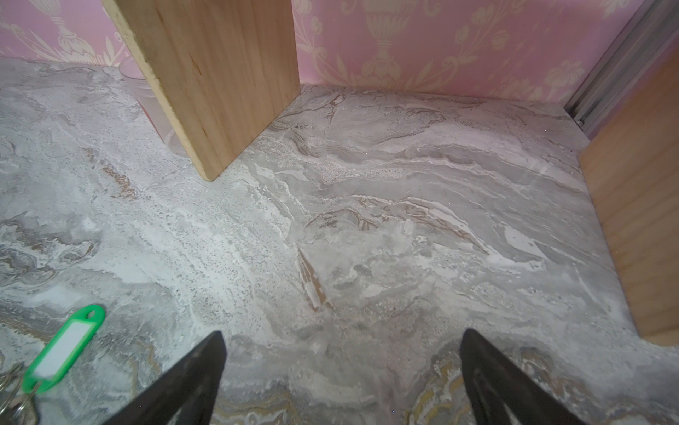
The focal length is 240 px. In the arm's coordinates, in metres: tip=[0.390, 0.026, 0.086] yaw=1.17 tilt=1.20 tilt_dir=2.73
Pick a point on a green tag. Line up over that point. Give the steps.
Green tag: pixel (62, 349)
Going straight down, the gripper lands at: (337, 377)
Error right in the picture ≈ -0.178 m
Error up in the picture ≈ 0.016 m
Picture right, in the arm's axes = (cos(yaw), sin(yaw)) = (cos(1.17), sin(1.17)) = (0.390, 0.921)
Picture up, in the arm's axes = (-sin(yaw), cos(yaw)) = (-0.921, 0.390)
Move = error right × picture right + error up × picture up = -0.178 × (0.390, 0.921) + 0.016 × (-0.921, 0.390) = (-0.084, -0.158) m
Target = tip + move = (0.390, 0.026) + (-0.084, -0.158) = (0.306, -0.132) m
Length of the move = √((-0.084)² + (-0.158)²) = 0.179 m
Lined up already (within 0.02 m)? 0.179 ≥ 0.02, so no
